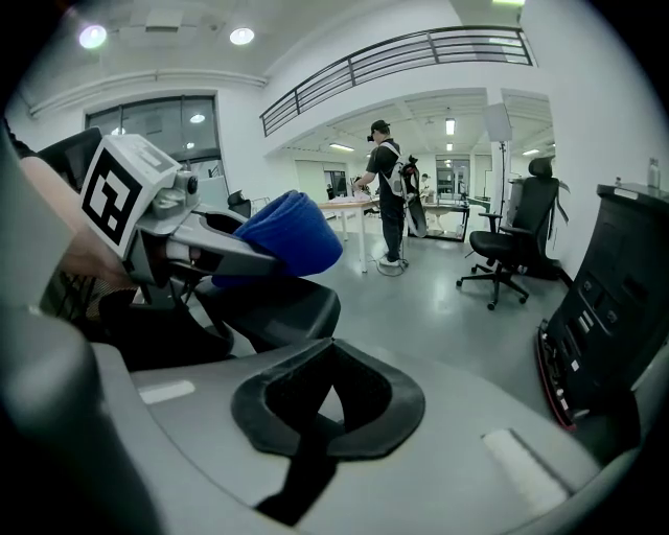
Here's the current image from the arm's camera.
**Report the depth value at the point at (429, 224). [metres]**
2.80 m.

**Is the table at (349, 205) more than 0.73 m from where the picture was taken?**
Yes.

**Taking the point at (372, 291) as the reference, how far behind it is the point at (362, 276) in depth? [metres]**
0.26 m.

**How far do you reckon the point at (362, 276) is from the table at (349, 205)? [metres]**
0.76 m.

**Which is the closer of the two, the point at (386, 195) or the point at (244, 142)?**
The point at (386, 195).

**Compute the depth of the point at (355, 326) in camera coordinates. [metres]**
1.10 m.

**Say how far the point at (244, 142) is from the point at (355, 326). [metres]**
5.19 m.

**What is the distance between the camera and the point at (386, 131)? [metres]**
1.28 m.

